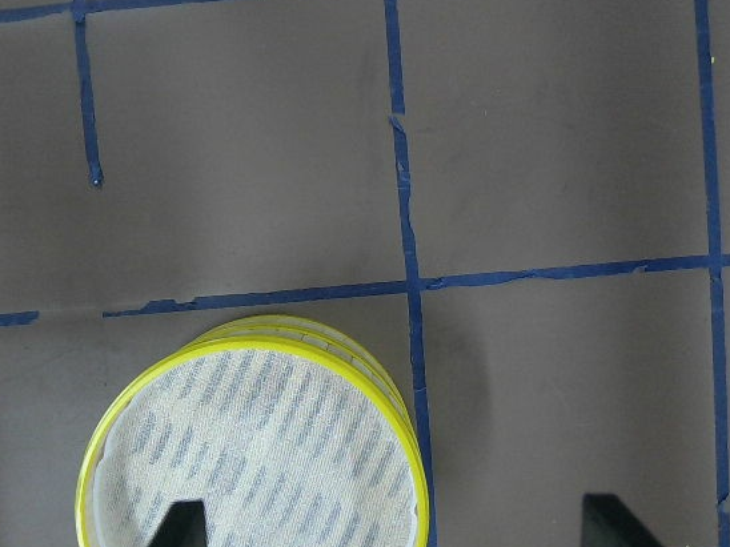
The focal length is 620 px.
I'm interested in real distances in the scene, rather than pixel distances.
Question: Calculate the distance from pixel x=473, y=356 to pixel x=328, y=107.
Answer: Straight line: 0.227 metres.

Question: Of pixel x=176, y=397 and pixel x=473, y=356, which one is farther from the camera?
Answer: Pixel x=473, y=356, I'd say.

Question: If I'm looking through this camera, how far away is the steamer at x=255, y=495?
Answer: The depth is 0.411 metres.

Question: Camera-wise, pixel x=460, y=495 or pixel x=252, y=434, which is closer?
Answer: Going with pixel x=252, y=434.

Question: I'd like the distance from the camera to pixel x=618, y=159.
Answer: It's about 0.489 metres away.

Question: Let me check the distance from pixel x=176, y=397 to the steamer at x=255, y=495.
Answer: 0.085 metres

